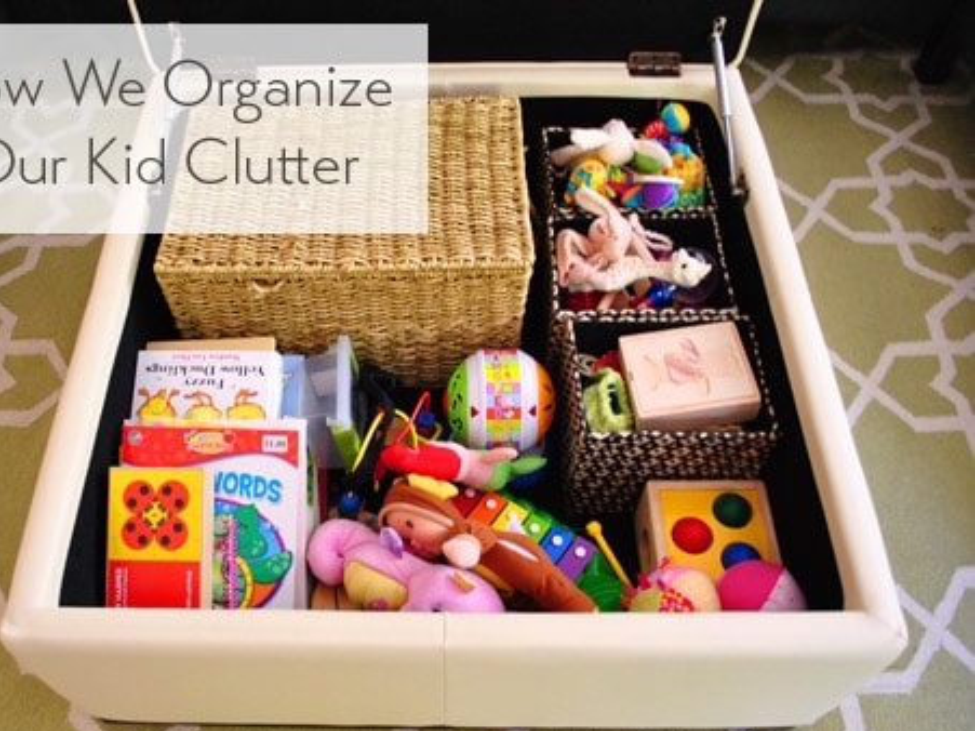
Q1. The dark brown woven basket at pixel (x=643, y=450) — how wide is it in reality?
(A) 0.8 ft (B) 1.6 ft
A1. A

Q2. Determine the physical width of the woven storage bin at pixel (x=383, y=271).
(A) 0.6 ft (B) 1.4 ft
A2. B

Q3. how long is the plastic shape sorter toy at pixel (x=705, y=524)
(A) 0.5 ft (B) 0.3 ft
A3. A

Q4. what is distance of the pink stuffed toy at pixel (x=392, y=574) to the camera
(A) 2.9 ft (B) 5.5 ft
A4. B

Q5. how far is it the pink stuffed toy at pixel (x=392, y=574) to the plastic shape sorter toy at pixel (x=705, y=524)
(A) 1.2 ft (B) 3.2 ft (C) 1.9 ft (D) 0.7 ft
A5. A

